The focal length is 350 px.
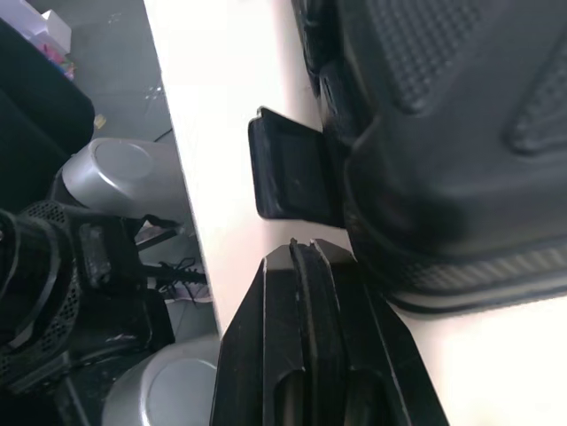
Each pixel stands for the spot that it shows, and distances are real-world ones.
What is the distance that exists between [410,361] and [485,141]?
1.74 inches

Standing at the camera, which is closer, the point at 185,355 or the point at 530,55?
the point at 530,55

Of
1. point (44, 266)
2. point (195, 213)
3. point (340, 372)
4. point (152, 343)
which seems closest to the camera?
point (340, 372)

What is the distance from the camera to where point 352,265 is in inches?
2.98

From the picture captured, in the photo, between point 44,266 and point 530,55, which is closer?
point 530,55

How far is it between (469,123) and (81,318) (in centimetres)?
25.8

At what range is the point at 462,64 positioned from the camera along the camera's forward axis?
0.063 m

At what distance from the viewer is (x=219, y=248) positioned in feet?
0.412

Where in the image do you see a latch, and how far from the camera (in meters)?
[283,178], 0.091 meters

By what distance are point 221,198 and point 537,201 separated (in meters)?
0.099

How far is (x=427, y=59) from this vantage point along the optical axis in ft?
0.211

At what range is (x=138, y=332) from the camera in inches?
10.70

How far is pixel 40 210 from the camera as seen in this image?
0.886 feet

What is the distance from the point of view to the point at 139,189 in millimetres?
351

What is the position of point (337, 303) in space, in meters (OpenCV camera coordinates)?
(0.010, 0.016, 0.066)

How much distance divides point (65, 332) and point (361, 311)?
0.236m

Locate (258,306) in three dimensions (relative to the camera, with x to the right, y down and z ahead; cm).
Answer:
(-0.5, 1.8, 6.9)

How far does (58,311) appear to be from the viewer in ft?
0.764
